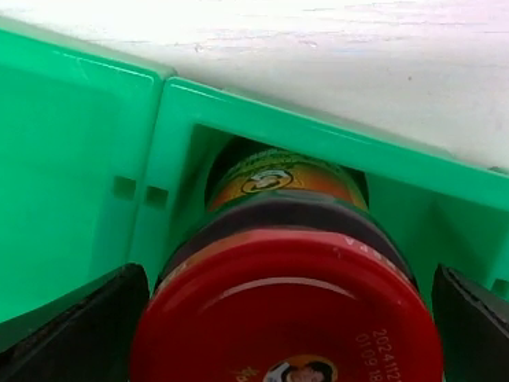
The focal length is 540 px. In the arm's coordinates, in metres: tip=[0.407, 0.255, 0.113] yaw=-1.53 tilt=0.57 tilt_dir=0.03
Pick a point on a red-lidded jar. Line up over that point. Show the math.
Red-lidded jar: at (288, 355)
Where the gripper would land: (289, 279)
Gap right in the image: about 0.002 m
Gap up in the image: about 0.002 m
Image right, in the arm's axes = (cos(yaw), sin(yaw)) = (cos(-1.53), sin(-1.53)) = (0.041, -0.999)
Image up, in the arm's axes = (-sin(yaw), cos(yaw)) = (0.999, 0.041)
Move = gap right * image right + gap up * image up = 0.002 * (0.041, -0.999) + 0.002 * (0.999, 0.041) = (0.002, -0.002) m
Goal = tip + move = (0.407, 0.255) + (0.002, -0.002) = (0.409, 0.253) m
Distance to move = sqrt(0.002^2 + (-0.002)^2) = 0.003 m
Lined up to begin with (within 0.02 m)? 0.003 < 0.02, so yes
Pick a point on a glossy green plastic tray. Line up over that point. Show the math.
Glossy green plastic tray: at (41, 162)
Where the gripper would land: (289, 279)
Gap right in the image: about -0.111 m
Gap up in the image: about 0.013 m
Image right, in the arm's axes = (cos(yaw), sin(yaw)) = (cos(-1.53), sin(-1.53)) = (0.041, -0.999)
Image up, in the arm's axes = (-sin(yaw), cos(yaw)) = (0.999, 0.041)
Move = gap right * image right + gap up * image up = -0.111 * (0.041, -0.999) + 0.013 * (0.999, 0.041) = (0.008, 0.111) m
Goal = tip + move = (0.407, 0.255) + (0.008, 0.111) = (0.415, 0.366) m
Distance to move = sqrt(0.008^2 + 0.111^2) = 0.111 m
Lined up to begin with (within 0.02 m)? 0.111 >= 0.02, so no
